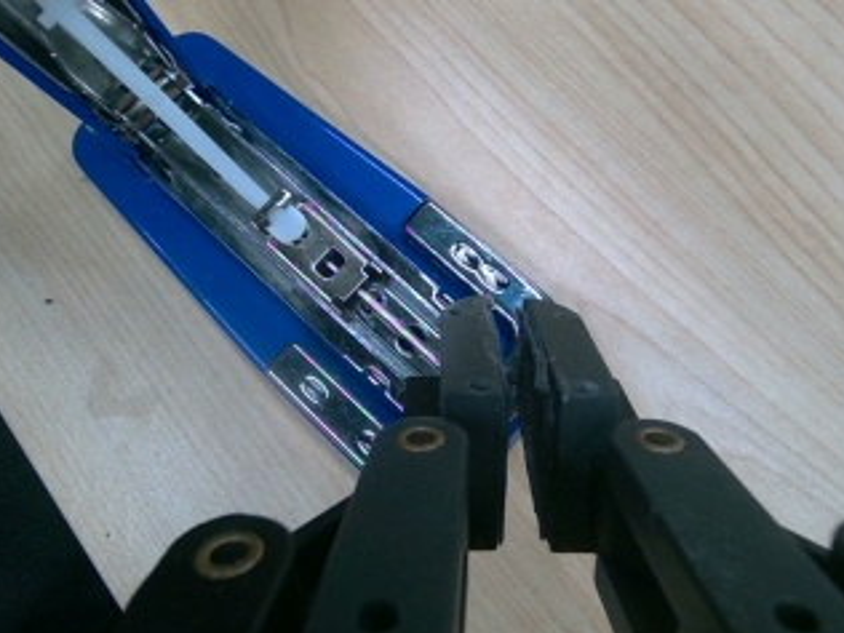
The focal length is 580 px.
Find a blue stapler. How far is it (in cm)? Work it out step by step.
Pixel: (324, 260)
Opposite edges: (150, 244), (295, 99)
Span in the image = √((295 - 150)² + (244 - 99)²) = 205 px
Actual span ≈ 5.2 cm
Distance = focal length · actual span / span in the image = 580 · 5.2 / 205 = 14.7 cm
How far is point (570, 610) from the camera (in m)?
0.127
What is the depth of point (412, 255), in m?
0.141
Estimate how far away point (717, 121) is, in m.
0.149
